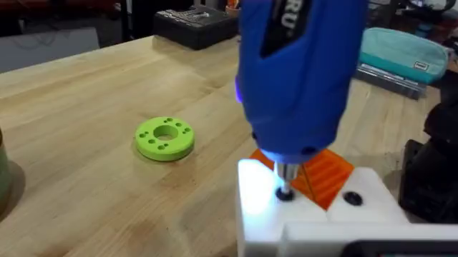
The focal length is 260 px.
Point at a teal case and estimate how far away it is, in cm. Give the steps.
Location: (403, 53)
Edge pixels: (397, 73), (411, 34)
Span in the image = √((411 − 397)² + (73 − 34)²) = 41 px
Actual span ≈ 11.2 cm
Distance from the camera = focal length × actual span / span in the image = 260 × 11.2 / 41 = 71.0 cm
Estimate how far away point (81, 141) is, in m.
0.387
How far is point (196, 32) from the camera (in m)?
0.694
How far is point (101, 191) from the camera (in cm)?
32.5
